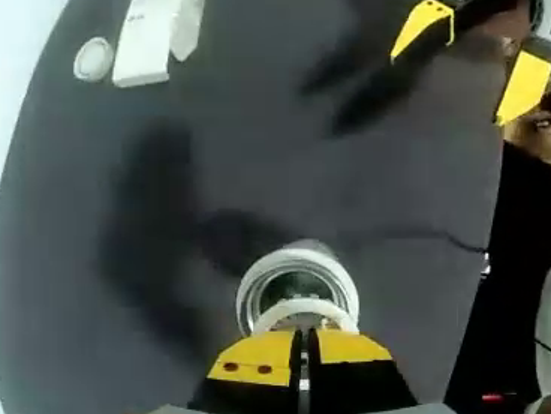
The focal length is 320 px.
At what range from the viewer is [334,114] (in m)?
0.304

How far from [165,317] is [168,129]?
20.5 cm

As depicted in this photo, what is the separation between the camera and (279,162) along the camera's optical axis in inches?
12.17

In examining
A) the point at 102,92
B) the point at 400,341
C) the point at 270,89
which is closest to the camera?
the point at 400,341

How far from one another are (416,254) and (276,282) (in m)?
0.198

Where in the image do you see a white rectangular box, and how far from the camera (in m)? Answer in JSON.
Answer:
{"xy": [163, 3], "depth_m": 0.276}

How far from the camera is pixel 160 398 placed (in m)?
0.312

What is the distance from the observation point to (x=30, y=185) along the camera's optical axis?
1.199ft

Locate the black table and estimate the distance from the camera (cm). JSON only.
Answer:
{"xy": [259, 98], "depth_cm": 31.7}

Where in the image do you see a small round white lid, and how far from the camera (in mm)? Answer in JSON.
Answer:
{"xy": [93, 59], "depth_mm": 346}

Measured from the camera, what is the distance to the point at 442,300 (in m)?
0.274

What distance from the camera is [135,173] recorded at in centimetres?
33.4

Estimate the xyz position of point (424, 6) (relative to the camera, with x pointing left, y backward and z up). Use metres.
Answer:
(-0.094, -0.156, 0.127)

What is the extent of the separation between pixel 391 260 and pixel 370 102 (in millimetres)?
159

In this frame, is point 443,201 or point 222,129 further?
point 222,129

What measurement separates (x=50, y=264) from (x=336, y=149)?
39.8 centimetres

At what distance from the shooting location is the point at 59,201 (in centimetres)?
35.2

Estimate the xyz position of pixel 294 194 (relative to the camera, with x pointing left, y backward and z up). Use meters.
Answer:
(-0.018, -0.305, 0.012)

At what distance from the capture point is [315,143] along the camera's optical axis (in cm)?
30.5

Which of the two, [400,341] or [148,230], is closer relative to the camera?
[400,341]
